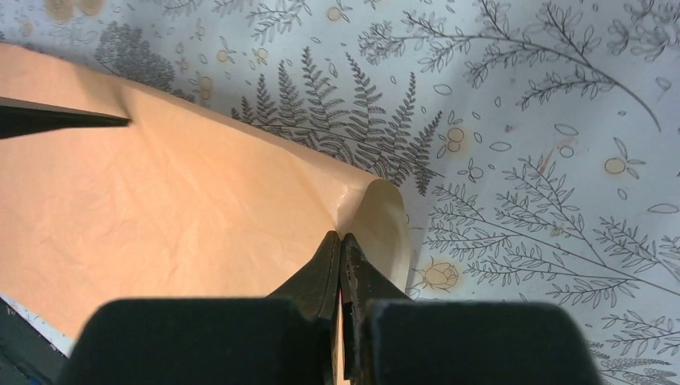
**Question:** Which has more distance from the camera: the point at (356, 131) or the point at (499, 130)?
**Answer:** point at (356, 131)

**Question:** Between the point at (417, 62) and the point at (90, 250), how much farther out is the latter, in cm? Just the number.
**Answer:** 11.4

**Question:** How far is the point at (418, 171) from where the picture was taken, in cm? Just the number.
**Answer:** 20.6

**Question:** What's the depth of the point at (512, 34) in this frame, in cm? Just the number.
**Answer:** 18.0

